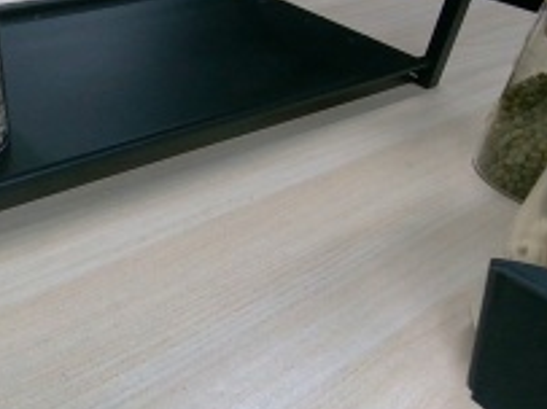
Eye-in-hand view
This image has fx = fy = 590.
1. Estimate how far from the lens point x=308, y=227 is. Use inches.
10in
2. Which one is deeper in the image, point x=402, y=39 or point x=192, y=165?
Point x=402, y=39
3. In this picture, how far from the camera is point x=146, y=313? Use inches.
8in
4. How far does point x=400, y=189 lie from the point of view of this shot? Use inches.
11in
